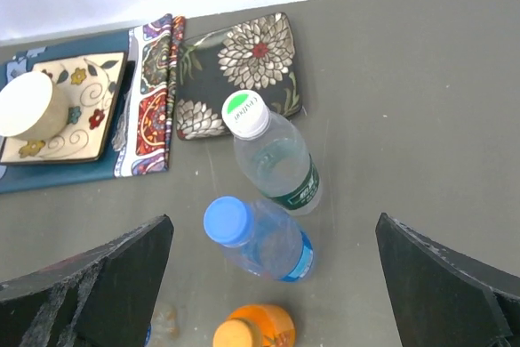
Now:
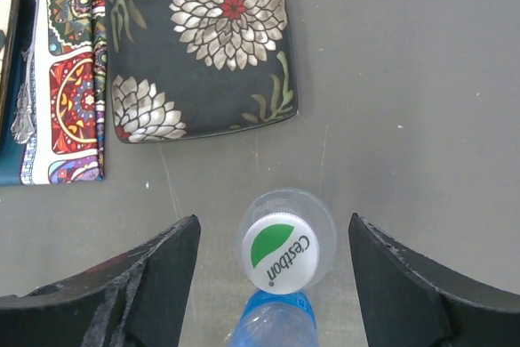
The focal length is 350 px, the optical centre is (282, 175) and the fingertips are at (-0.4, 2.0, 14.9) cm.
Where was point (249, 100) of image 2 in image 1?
[269, 107]
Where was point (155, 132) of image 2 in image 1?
[203, 132]
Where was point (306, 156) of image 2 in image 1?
[312, 143]
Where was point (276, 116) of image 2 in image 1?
[287, 113]
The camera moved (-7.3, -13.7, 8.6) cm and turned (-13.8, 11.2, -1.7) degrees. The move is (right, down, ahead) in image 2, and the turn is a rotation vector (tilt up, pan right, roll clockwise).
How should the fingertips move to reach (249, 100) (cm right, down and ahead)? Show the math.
Match in image 1: (269, 107)
Lens distortion: small
Corrected for the turn = (269, 107) rotated by (13.8, -11.2, 1.7) degrees = (198, 8)
Shift in y = 8 − 100 = -92 px
Pixels from centre = 8 − 175 = -167 px
Depth = (focal length × move down − pixels from centre × move ahead) / shift = (350 × (-13.7) − (-167) × 8.6) / (-92) = (-4795 − (-1436.2)) / (-92) = -3358.8 / (-92) = 36.5 cm
Right of the camera = (x − centre x) × depth / focal length = (249 − 282) × 36.5 / 350 = -3.4 cm
Down from the camera = (y − centre y) × depth / focal length = (100 − 175) × 36.5 / 350 = -7.8 cm
From the fingertips = (right, down, depth) − fingertips = (-3.4, -7.8, 36.5) − (-0.4, 2.0, 14.9) = (-3.0, -9.8, 21.6) cm
Between the fingers? no
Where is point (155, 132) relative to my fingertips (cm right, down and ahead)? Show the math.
Match in image 1: (203, 132)
Lens distortion: small
Corrected for the turn = (203, 132) rotated by (13.8, -11.2, 1.7) degrees = (121, 32)
Shift in y = 32 − 132 = -100 px
Pixels from centre = 32 − 175 = -143 px
Depth = (focal length × move down − pixels from centre × move ahead) / shift = (350 × (-13.7) − (-143) × 8.6) / (-100) = (-4795 − (-1229.8)) / (-100) = -3565.2 / (-100) = 35.7 cm
Right of the camera ≈ -13.1 cm
Down from the camera ≈ -4.5 cm
From the fingertips = (right, down, depth) − fingertips = (-13.1, -4.5, 35.7) − (-0.4, 2.0, 14.9) = (-12.7, -6.5, 20.8) cm
Between the fingers? no
